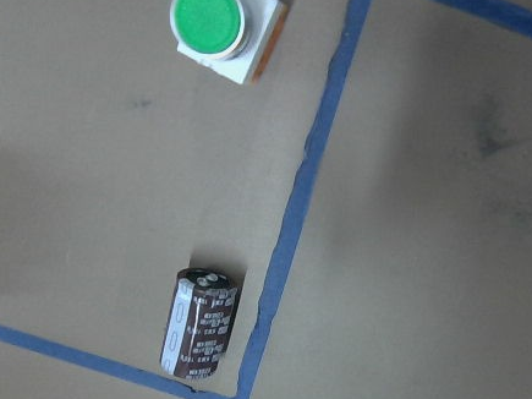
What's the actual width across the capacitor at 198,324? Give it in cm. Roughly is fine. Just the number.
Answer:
3
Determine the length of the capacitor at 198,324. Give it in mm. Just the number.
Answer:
56
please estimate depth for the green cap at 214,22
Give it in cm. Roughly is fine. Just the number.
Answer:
20
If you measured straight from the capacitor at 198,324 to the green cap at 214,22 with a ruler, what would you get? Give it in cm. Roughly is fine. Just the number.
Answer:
14
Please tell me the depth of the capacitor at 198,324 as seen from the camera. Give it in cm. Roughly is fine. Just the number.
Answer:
27
